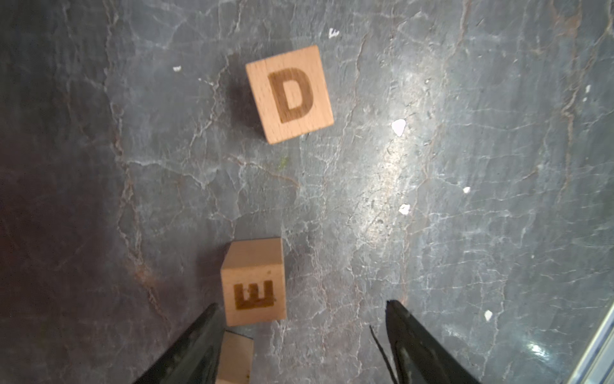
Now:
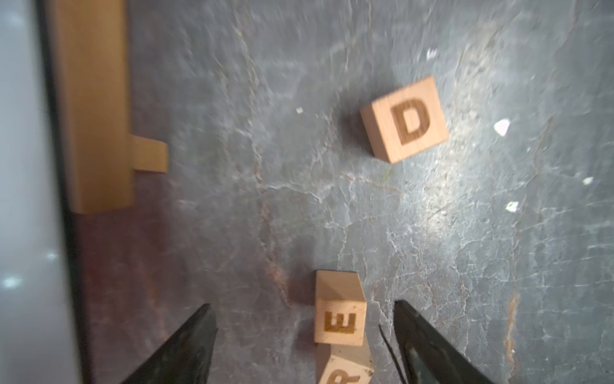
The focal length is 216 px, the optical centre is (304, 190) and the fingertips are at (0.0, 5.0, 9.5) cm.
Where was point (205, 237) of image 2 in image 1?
[34, 223]
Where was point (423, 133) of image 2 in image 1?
[306, 112]
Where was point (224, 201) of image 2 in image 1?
[66, 175]
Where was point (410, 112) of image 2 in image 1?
[291, 84]
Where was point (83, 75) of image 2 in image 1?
out of view
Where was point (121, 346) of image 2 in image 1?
out of view
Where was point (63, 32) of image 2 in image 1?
out of view
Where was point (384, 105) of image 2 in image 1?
[261, 70]
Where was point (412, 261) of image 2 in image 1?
[307, 261]
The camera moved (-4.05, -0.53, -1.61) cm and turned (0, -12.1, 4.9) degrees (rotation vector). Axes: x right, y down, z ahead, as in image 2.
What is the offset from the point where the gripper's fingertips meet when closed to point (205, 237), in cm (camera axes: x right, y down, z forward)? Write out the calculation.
Same point in image 1: (34, 223)
Lens distortion: small
Corrected for the turn = (34, 223) rotated by (0, 12.1, -4.9) degrees = (130, 233)
Shift in x = 130 - 205 = -75 px
Pixels from centre = 130 - 304 = -174 px
Depth = (focal length · move right - pixels from centre · move ahead) / shift = (216 · (-4.05) - (-174) · (-1.61)) / (-75) = (-874.8 - 280.14) / (-75) = -1154.94 / (-75) = 15.4 cm
Right of the camera ≈ -7.2 cm
Down from the camera ≈ 3.2 cm
Offset = (right, down, depth) - fingertips = (-7.2, 3.2, 15.4) - (0.0, 5.0, 9.5) = (-7.2, -1.8, 5.9) cm
Would the fingertips close on that exact spot? no
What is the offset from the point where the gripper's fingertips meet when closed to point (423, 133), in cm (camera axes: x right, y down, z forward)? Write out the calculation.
Same point in image 1: (306, 112)
Lens distortion: small
Corrected for the turn = (306, 112) rotated by (0, 12.1, -4.9) degrees = (345, 108)
Shift in x = 345 - 423 = -78 px
Pixels from centre = 345 - 304 = 41 px
Depth = (focal length · move right - pixels from centre · move ahead) / shift = (216 · (-4.05) - 41 · (-1.61)) / (-78) = (-874.8 - (-66.01)) / (-78) = -808.79 / (-78) = 10.4 cm
Right of the camera ≈ 5.8 cm
Down from the camera ≈ -2.6 cm
Offset = (right, down, depth) - fingertips = (5.8, -2.6, 10.4) - (0.0, 5.0, 9.5) = (5.8, -7.6, 0.9) cm
Would the fingertips close on that exact spot? no
